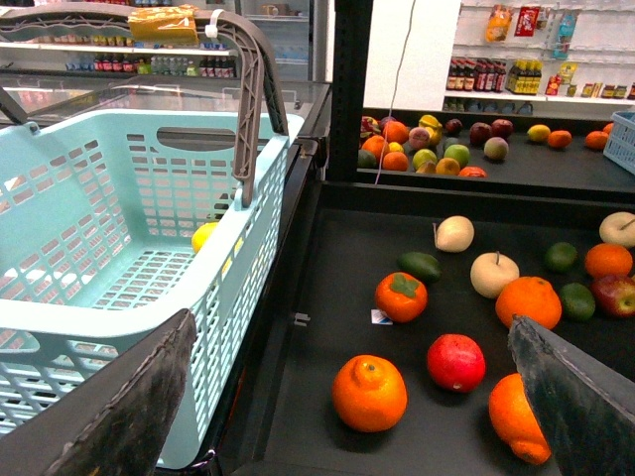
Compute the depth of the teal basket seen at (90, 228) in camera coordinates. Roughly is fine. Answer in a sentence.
Its depth is about 0.47 m.
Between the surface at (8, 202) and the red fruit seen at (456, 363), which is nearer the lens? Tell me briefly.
The surface at (8, 202), it seems.
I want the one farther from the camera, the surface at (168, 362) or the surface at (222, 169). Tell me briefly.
the surface at (222, 169)
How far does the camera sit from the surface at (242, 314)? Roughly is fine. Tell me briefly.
Somewhere near 0.36 m.
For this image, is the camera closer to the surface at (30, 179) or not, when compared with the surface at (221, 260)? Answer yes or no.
no
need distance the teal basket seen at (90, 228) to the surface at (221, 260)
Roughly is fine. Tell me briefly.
Estimated: 0.34 m.
